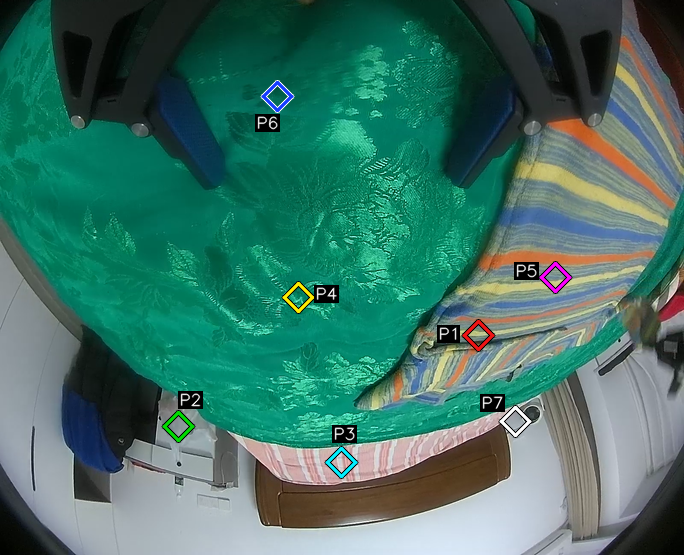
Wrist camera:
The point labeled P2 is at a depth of 41.7 inches.
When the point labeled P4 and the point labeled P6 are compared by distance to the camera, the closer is the point labeled P6.
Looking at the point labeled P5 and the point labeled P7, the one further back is the point labeled P7.
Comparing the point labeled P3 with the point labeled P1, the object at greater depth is the point labeled P3.
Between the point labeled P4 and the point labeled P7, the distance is 95.1 inches.
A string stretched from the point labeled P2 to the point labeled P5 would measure 65.6 inches.
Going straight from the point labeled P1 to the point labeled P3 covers 50.5 inches.
